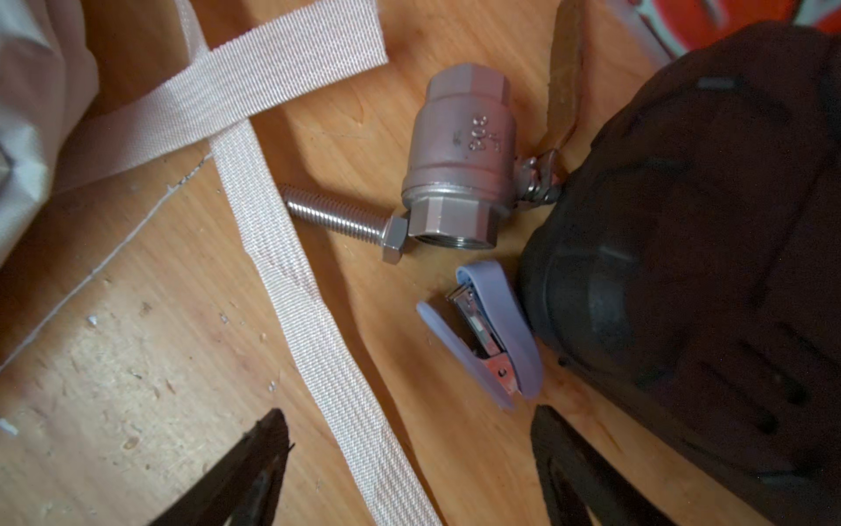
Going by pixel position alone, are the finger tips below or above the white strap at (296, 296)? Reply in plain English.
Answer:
In the image, the finger tips are below the white strap at (296, 296).
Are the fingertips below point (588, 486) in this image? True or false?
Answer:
False.
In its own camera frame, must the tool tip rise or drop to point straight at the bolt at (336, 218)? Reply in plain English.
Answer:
In the picture, up.
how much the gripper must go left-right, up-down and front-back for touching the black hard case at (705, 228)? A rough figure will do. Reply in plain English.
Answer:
9cm right, 5cm up and 2cm forward.
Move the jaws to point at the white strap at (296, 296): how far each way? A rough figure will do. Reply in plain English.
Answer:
5cm left and 1cm up.
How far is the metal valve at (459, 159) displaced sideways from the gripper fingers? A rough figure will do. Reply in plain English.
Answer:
That's 2cm right.
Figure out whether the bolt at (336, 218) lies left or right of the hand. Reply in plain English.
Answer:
Left, judging by the image.
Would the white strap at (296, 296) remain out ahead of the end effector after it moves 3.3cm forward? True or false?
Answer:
true
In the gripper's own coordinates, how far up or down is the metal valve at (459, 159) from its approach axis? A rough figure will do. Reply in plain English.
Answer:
7cm up in the wrist view.
